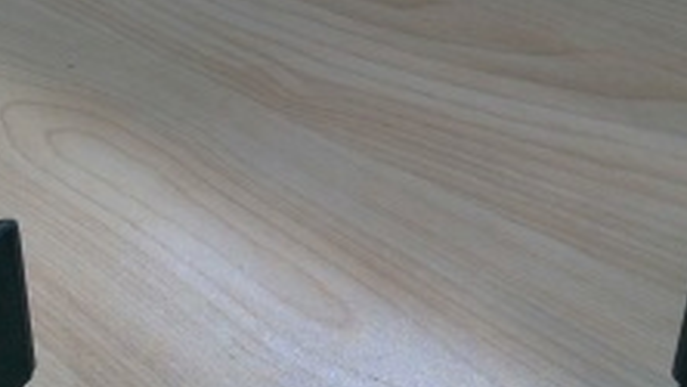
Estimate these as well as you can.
> I need to know: is the surface at column 1, row 116 over 50cm from the camera?
no
> I need to know: is the surface at column 150, row 4 over 20cm from the camera?
yes
> I need to know: is the surface at column 134, row 270 over 9cm from the camera?
yes
